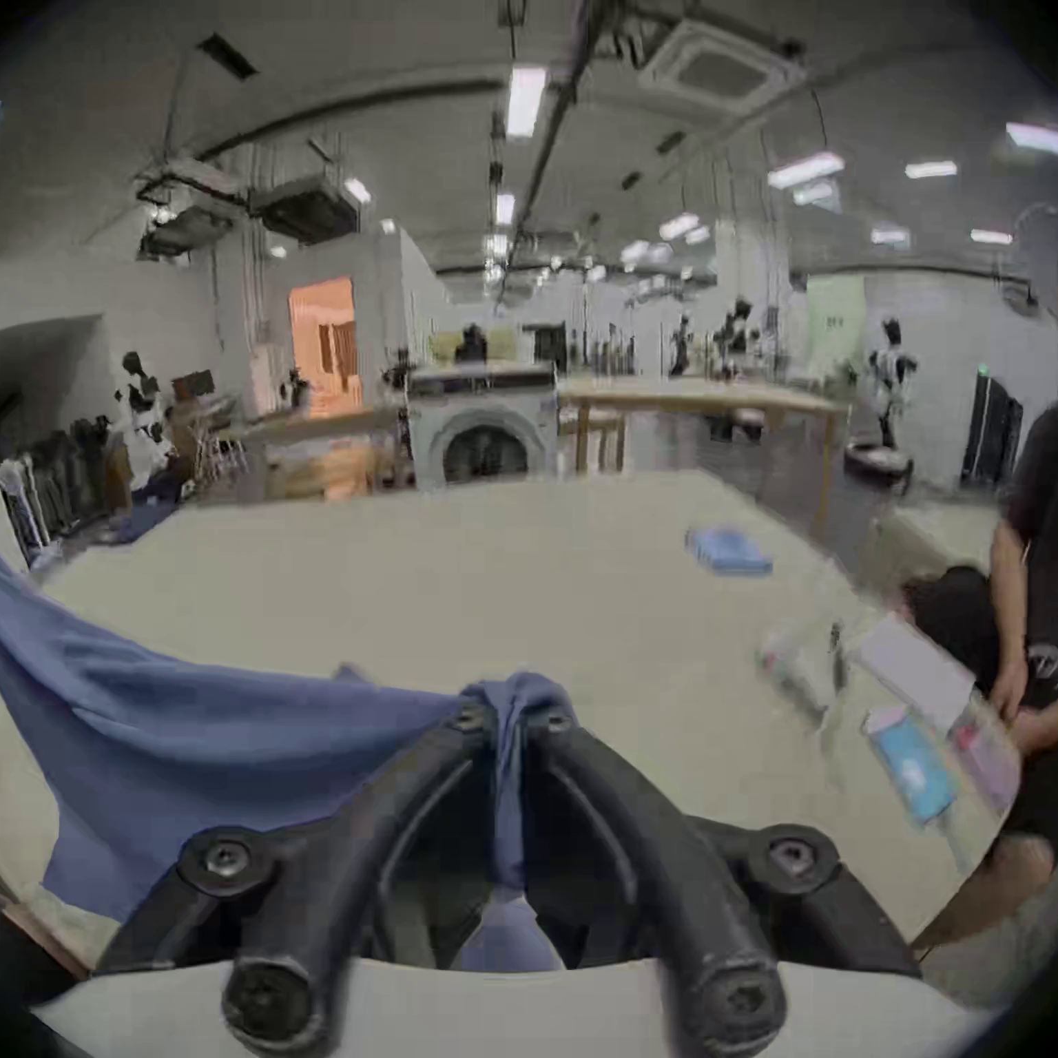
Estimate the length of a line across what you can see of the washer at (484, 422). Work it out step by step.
Real size ≈ 58.2 cm
Edge pixels: (409, 430), (556, 416)
Size in the image = √((556 - 409)² + (430 - 416)²) = 148 px
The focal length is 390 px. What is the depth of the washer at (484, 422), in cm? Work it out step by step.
Depth = focal length · real size / size in the image = 390 · 58.2 / 148 = 153.4 cm
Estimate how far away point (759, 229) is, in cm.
415.6
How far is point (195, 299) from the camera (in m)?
3.962
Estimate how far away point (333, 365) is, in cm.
571.2
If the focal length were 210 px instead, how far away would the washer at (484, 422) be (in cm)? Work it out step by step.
Depth = focal length · real size / size in the image = 210 · 58.2 / 148 = 82.6 cm
